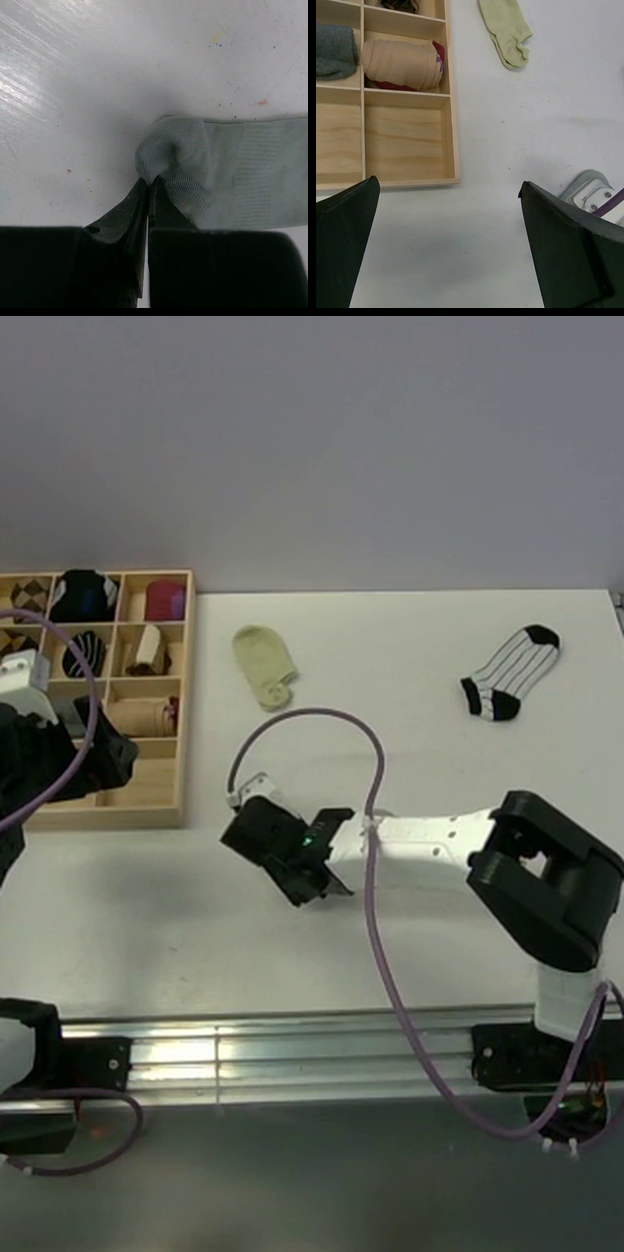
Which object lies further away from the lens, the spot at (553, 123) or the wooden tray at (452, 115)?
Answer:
The spot at (553, 123) is further away.
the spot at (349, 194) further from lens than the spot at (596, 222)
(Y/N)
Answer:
Y
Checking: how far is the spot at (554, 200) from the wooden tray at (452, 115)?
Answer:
Close to 23.4 cm.
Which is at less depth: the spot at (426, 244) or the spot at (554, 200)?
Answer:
Looks like the spot at (554, 200).
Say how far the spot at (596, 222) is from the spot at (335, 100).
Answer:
Roughly 31.8 cm.
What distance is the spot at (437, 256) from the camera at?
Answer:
Maybe 33.5 cm.
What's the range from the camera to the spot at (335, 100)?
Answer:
30.6 cm or so.
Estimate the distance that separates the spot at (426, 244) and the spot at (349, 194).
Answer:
Straight line: 24.2 cm.
